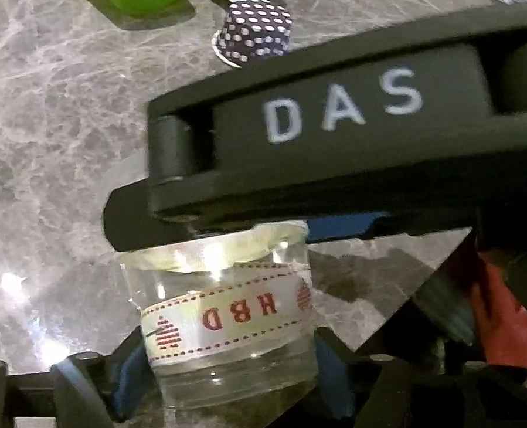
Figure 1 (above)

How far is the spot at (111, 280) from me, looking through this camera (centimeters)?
16.8
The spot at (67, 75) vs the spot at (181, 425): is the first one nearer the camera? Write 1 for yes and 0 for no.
0
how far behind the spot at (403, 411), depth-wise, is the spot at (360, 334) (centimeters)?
10.9
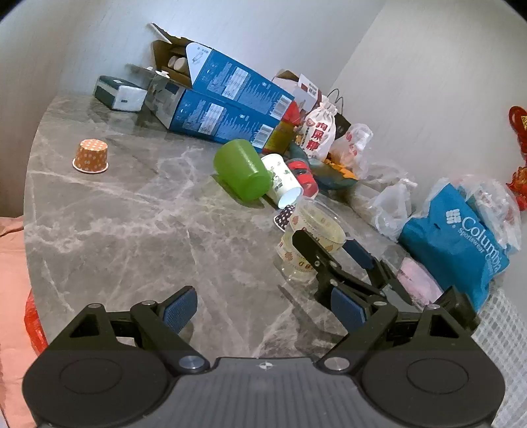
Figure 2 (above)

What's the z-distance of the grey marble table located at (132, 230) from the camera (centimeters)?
20.0
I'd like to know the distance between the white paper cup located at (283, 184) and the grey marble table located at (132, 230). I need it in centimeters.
25.6
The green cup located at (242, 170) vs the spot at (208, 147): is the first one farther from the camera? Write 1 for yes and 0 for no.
0
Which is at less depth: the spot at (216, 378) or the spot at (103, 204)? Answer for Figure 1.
spot at (216, 378)
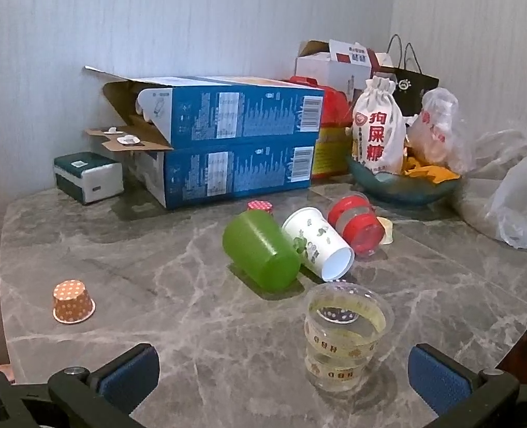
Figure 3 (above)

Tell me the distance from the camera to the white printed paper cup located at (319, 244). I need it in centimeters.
45.3
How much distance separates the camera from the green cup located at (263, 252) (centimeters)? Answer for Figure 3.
42.5
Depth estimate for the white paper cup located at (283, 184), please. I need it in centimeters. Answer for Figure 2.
39.1
